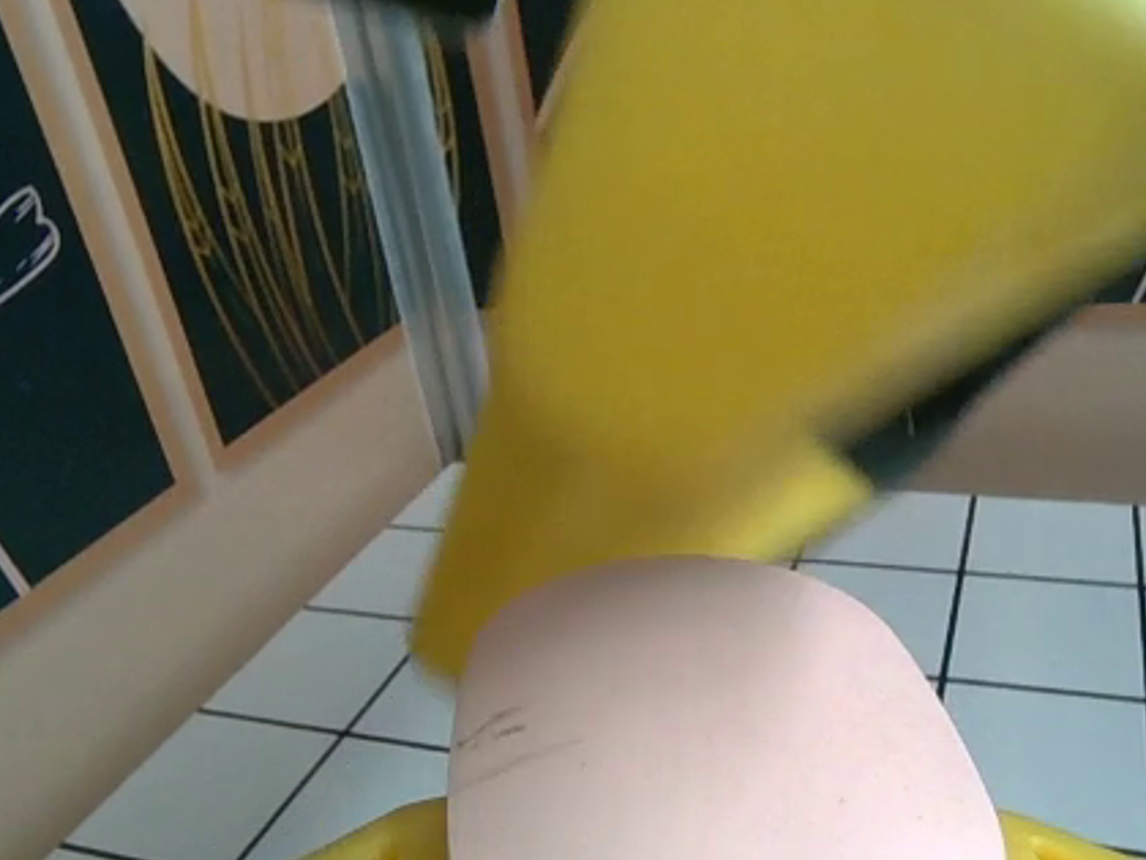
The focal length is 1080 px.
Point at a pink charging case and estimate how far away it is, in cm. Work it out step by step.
Position in the image: (724, 820)
Opposite edges: (448, 846), (1002, 846)
Size in pixels = 1002 - 448 = 554 px
Real size ~ 3.6 cm
Depth = focal length * real size / size in pixels = 1080 * 3.6 / 554 = 7.0 cm
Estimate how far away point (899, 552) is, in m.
0.67
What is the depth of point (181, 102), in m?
0.59
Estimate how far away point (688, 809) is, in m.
0.07
